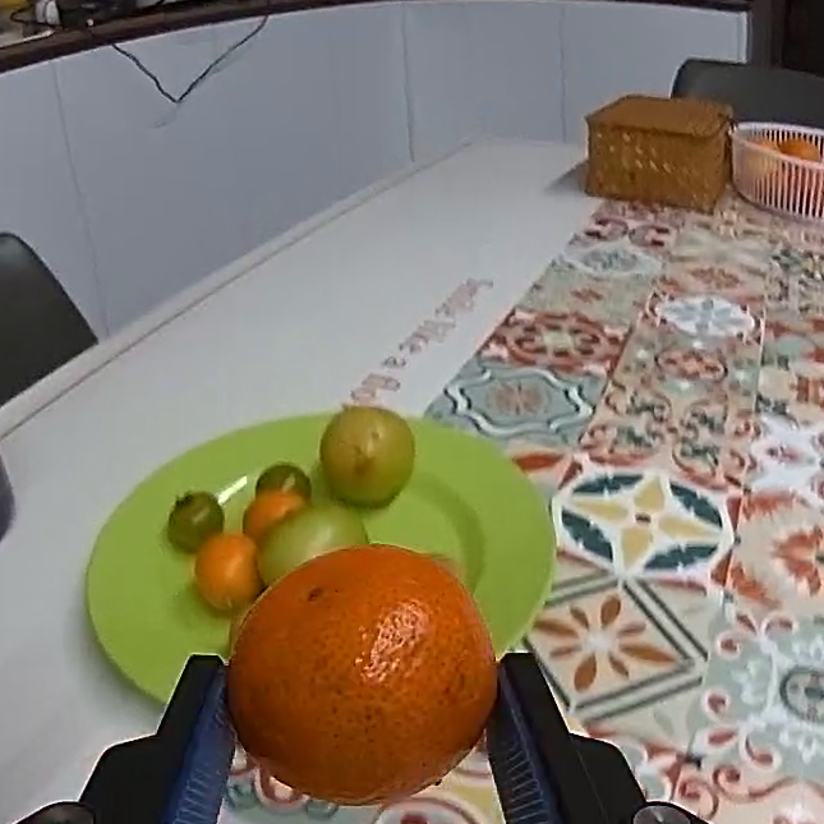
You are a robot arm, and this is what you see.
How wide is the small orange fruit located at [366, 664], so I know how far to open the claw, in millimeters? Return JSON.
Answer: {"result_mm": 40}
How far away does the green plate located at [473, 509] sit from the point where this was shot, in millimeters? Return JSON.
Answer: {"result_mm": 390}
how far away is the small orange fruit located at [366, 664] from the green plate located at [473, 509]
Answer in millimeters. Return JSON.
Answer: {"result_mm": 292}
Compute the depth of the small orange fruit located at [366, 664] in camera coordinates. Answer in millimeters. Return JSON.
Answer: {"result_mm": 104}
